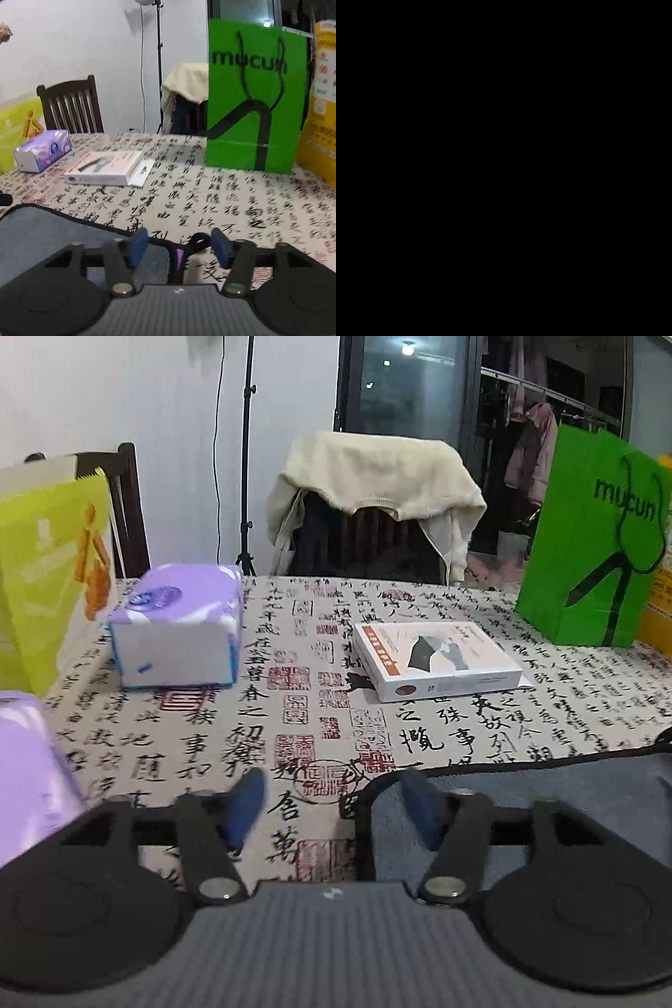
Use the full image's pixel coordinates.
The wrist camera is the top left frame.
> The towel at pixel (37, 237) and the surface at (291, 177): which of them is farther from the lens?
the surface at (291, 177)
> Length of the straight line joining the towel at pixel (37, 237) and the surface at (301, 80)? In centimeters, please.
around 44.7 cm
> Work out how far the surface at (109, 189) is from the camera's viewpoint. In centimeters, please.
around 30.5 cm
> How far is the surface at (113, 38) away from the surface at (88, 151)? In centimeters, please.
around 116.2 cm
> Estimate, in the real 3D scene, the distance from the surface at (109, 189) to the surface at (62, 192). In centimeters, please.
around 9.2 cm
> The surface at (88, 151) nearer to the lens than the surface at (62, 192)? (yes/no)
no
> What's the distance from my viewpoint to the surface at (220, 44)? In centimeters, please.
around 25.6 cm
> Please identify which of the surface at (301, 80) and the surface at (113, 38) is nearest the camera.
the surface at (301, 80)
